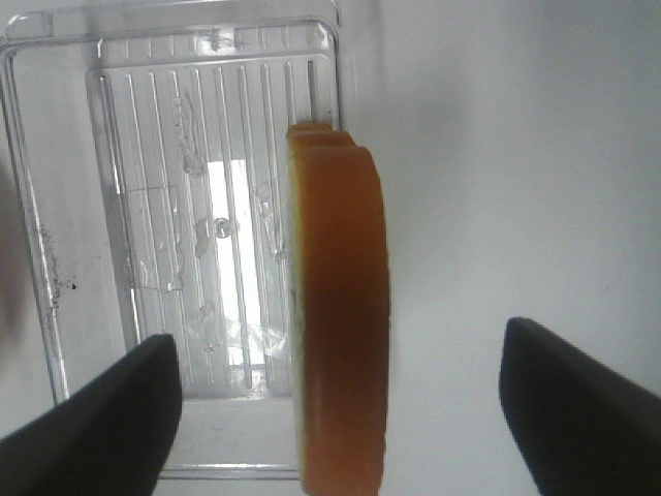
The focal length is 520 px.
Camera-to-surface at (134,437) range, in cm? Digits only.
=> 9.5
Can you see whether the surface at (612,221) or the surface at (191,381) is farther from the camera?
=> surface at (191,381)
From this vantage point, how far off is the surface at (2,211), in cm? Digits only.
=> 26.2
Would the surface at (553,371) be more than 6 cm from the camera in this shot? Reply YES or NO.
=> YES
From where this photo was taken, how far away is the surface at (89,248), in cm? Digits only.
=> 26.3
is the camera less than 10 cm away from the surface at (458,236)
Reply YES or NO.
=> NO
Quick check: how far is the surface at (89,248) from the surface at (458,236), in cm? Digits only.
=> 18.3
